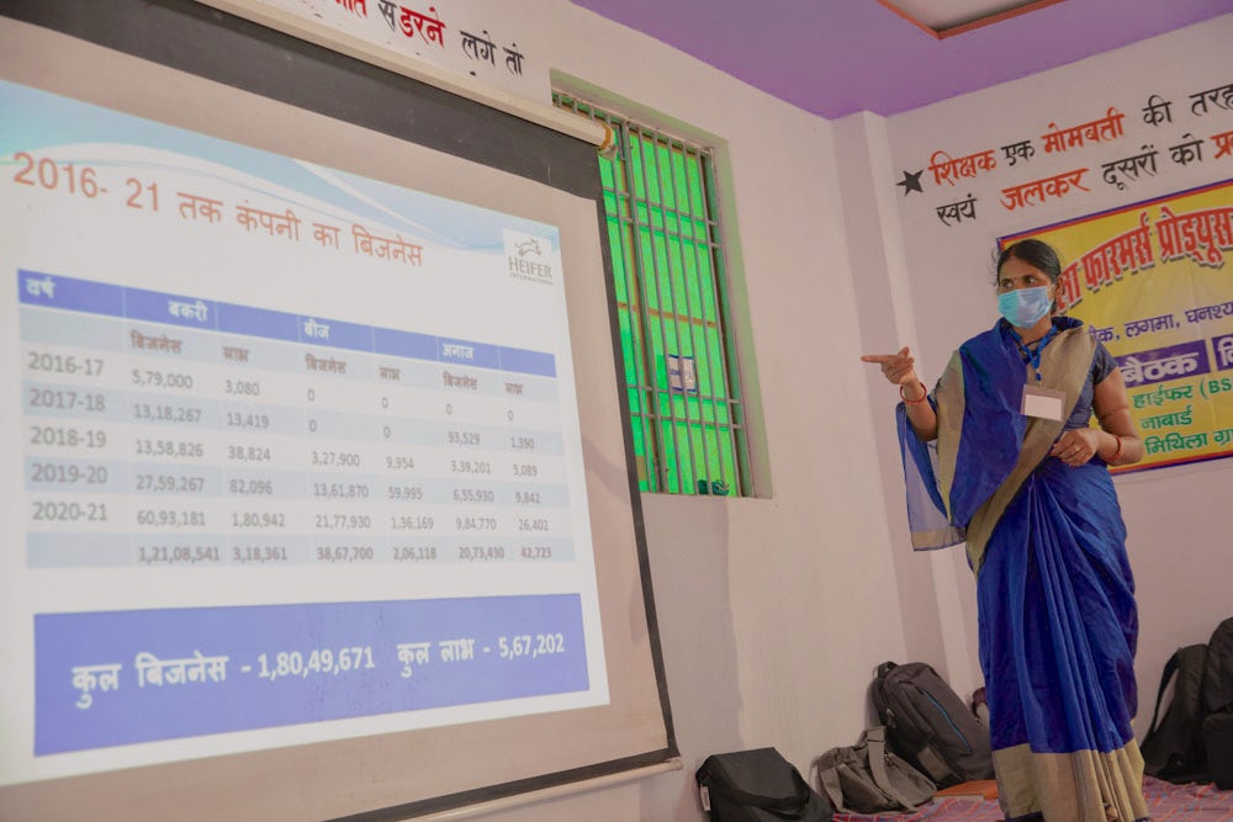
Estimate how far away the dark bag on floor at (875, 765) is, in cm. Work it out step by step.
Opposite edges: (815, 785), (934, 785)
Real span ~ 36.1 cm
Apparent span = 934 - 815 = 119 px
Focal length ~ 1210 px
Distance = focal length * real span / apparent span = 1210 * 36.1 / 119 = 367.1 cm
